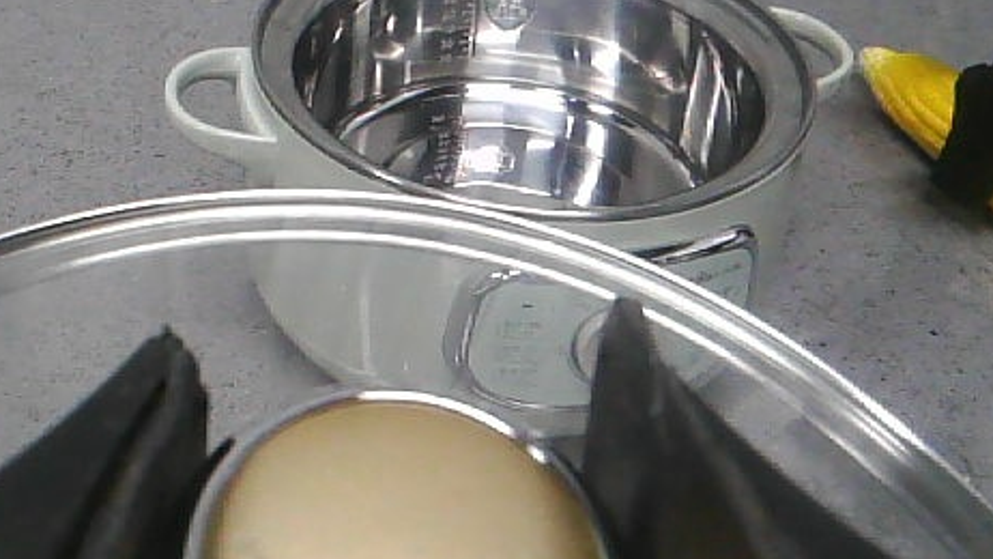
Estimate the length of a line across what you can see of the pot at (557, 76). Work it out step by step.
True size ≈ 22.4 cm
Edge pixels: (259, 18), (797, 150)
Size in the image = √((797 − 259)² + (150 − 18)²) = 554 px
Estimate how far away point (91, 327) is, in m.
0.477
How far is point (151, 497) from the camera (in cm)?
9.4
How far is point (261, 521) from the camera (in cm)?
9.6
